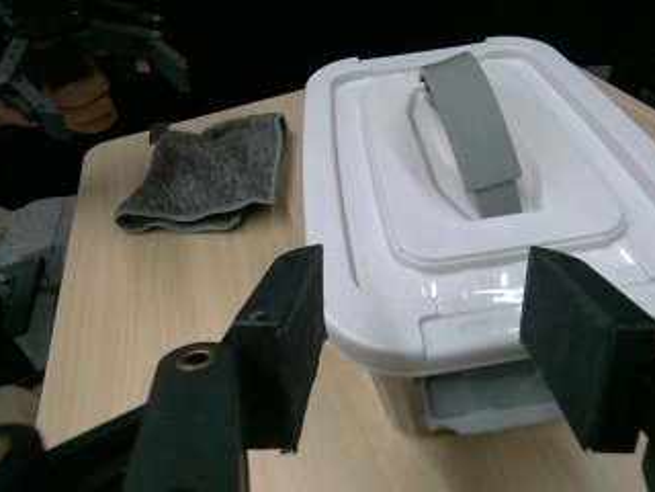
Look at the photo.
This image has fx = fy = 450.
From the lens, the grey handle at x=473, y=113 is about 0.191 meters away.
In this image, the depth of the grey latch at x=490, y=394 is roughly 0.157 meters.
Measured across, the grey handle at x=473, y=113 comes to 0.025 meters.
Along its longest axis, the grey handle at x=473, y=113 measures 0.077 meters.
